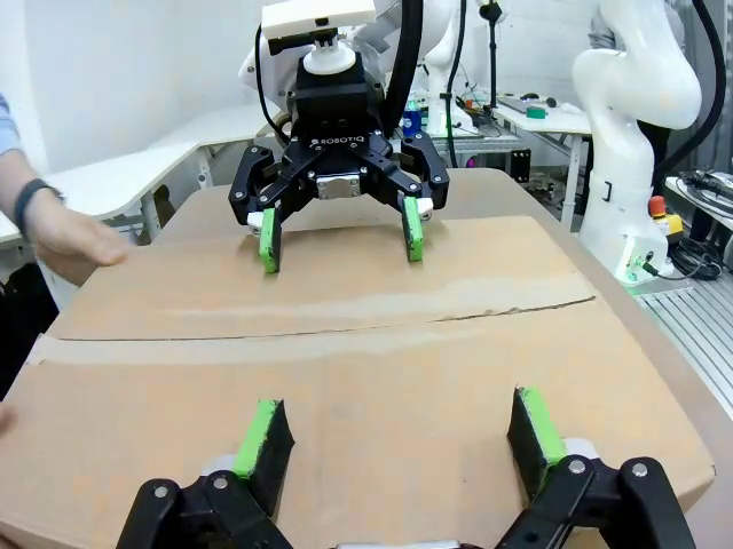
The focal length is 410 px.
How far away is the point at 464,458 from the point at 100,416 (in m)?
0.165

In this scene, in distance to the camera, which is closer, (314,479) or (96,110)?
(314,479)

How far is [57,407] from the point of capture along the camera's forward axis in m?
0.164

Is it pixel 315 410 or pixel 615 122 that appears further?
pixel 615 122

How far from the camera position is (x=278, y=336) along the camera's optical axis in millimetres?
202

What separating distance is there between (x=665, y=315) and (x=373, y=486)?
2.093 feet

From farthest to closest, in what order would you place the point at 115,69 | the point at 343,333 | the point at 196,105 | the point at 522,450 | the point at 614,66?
the point at 196,105 > the point at 115,69 > the point at 614,66 > the point at 343,333 > the point at 522,450

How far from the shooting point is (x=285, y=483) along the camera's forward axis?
14.0cm

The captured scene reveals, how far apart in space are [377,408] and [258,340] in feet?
0.239

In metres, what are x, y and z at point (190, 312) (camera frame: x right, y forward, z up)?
(-0.105, 0.219, -0.010)

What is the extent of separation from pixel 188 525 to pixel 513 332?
16.3cm

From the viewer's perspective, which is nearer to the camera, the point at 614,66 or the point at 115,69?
the point at 614,66

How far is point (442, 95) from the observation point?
4.921 feet

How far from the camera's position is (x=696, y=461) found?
4.65 inches

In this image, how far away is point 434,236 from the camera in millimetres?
264

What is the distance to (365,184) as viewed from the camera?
10.85 inches

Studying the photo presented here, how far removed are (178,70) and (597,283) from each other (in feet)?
10.099

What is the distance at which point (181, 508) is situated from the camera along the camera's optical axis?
89 millimetres

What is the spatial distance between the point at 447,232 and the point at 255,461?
0.652 feet

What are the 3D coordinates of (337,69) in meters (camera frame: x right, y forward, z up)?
(-0.026, 0.252, 0.154)

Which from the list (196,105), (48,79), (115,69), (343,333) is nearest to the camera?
(343,333)

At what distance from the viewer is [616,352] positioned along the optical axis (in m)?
0.175

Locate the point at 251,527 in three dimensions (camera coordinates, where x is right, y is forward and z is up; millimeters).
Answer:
(-28, 82, -53)
